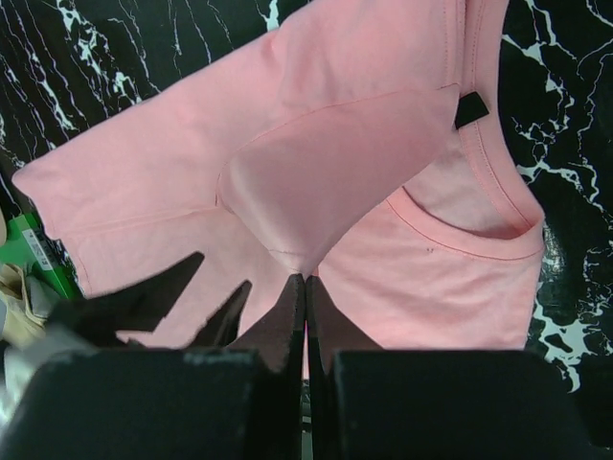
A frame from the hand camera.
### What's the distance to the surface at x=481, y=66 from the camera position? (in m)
0.213 m

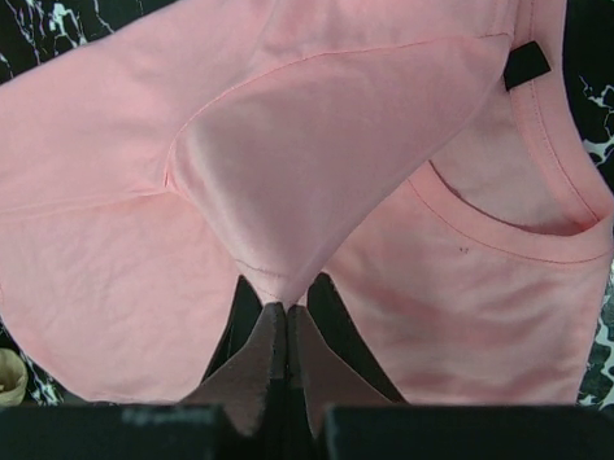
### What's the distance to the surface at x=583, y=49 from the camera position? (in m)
0.228 m

